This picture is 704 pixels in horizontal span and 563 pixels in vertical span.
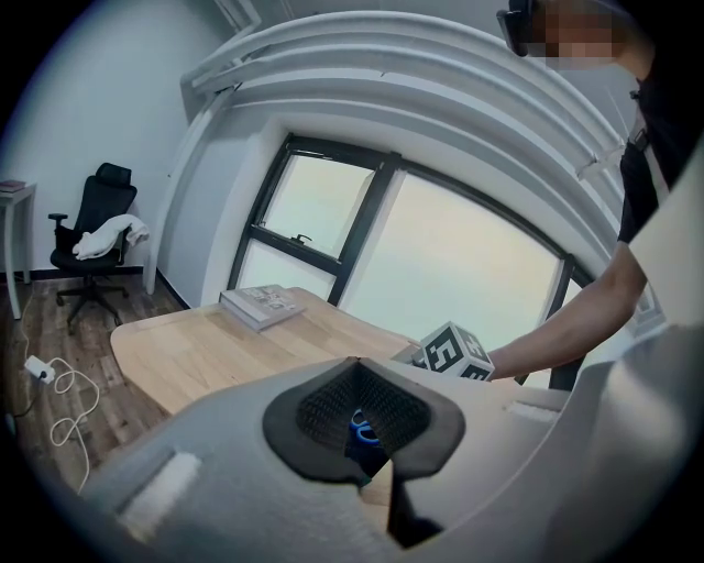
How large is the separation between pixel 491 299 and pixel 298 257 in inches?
56.68

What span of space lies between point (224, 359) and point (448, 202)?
4.509ft

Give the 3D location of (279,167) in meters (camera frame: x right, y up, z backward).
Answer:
(-0.619, 0.921, -1.155)

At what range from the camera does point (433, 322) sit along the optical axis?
42.90 inches

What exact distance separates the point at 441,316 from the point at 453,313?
90mm

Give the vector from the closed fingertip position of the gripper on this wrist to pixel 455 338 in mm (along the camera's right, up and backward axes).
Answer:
(119, -21, -74)

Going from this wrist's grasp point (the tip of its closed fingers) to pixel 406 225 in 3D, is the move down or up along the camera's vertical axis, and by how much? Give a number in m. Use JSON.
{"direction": "up", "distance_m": 0.419}

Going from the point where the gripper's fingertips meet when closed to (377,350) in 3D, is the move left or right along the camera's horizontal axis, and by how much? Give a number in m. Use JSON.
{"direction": "right", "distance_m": 0.074}

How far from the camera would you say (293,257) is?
122.2cm

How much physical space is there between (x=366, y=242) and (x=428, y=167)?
0.691 metres

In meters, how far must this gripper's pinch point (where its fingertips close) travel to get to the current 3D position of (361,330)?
0.586

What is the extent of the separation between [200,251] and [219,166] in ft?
2.273

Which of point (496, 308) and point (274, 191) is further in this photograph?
point (274, 191)

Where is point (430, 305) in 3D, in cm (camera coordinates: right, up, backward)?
(52.6, -18.3, -108.9)

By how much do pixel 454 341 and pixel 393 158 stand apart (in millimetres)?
1223

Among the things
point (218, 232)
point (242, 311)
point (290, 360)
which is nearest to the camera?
point (290, 360)

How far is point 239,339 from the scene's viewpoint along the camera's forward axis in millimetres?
328

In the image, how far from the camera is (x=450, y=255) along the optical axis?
1043 mm

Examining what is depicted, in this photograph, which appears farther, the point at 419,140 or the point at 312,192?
the point at 312,192

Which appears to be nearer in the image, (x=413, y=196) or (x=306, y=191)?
(x=413, y=196)

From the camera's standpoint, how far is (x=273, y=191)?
3.982 ft

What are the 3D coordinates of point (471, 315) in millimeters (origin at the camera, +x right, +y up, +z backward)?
(833, -260, -1036)

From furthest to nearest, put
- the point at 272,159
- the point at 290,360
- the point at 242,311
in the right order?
the point at 272,159 > the point at 242,311 > the point at 290,360

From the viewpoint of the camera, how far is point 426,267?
42.56 inches

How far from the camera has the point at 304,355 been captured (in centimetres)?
38.7

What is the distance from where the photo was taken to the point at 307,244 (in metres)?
1.221

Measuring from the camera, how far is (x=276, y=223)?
126.3 centimetres
